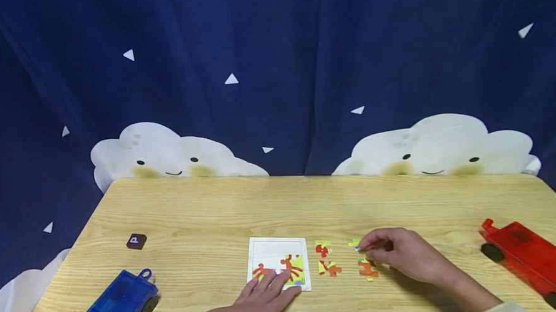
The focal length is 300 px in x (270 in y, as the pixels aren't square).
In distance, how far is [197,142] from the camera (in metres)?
0.64

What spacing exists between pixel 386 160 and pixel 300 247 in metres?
0.30

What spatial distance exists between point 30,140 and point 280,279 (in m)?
0.51

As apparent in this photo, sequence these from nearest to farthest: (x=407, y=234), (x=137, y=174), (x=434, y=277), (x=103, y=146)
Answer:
(x=434, y=277)
(x=407, y=234)
(x=103, y=146)
(x=137, y=174)

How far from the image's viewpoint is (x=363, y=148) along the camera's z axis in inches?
26.79

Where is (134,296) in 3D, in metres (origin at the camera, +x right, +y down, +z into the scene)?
(-0.229, 0.251, 0.463)

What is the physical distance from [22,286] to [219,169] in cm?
43.5

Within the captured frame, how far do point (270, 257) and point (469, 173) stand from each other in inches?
19.56

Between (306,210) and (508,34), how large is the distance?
46.5cm

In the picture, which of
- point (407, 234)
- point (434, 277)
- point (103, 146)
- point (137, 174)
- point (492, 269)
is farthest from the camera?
point (137, 174)

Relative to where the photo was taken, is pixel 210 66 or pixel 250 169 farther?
pixel 250 169

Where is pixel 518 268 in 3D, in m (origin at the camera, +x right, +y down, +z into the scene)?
(0.384, 0.201, 0.548)

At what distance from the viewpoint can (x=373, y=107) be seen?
0.60 metres

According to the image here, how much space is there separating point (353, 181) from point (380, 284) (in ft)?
0.85

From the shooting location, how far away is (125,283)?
0.48m

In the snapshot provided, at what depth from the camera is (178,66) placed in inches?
19.14

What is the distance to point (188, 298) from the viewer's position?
504 millimetres

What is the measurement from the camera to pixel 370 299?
0.51m

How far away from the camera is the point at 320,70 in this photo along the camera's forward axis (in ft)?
1.68

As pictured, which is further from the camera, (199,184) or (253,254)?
(199,184)

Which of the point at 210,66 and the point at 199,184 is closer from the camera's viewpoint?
the point at 210,66

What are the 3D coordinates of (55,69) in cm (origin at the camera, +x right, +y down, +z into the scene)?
(-39.2, -17.1, 48.0)

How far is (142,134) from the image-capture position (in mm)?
616
